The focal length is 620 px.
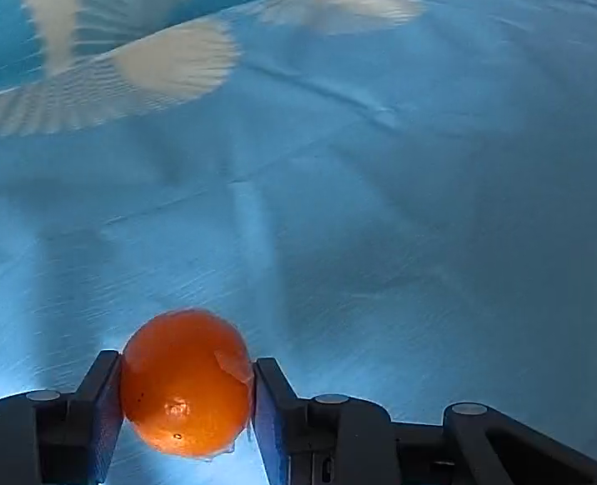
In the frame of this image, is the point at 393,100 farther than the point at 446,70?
No

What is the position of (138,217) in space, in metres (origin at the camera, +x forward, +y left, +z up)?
(0.271, 0.071, 0.011)

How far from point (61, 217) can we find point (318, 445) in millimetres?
210

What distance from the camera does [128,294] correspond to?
0.222 meters

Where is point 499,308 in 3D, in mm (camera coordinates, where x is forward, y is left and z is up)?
(222, -75, -24)

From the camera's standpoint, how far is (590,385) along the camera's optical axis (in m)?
0.186

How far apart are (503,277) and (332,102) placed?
0.658 feet

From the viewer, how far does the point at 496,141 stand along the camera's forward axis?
1.146 feet

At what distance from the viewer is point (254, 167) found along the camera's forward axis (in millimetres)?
317

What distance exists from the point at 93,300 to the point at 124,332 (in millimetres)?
23

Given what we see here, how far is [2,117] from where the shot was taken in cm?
38.6

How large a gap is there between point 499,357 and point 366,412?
11.8 centimetres

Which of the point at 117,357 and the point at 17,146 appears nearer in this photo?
the point at 117,357

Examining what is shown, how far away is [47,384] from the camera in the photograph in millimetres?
181

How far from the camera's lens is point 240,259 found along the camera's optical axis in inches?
9.63

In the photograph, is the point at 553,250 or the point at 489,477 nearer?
the point at 489,477

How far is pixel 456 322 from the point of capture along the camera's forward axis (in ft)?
0.705

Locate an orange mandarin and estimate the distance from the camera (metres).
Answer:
(187, 387), 0.123 metres
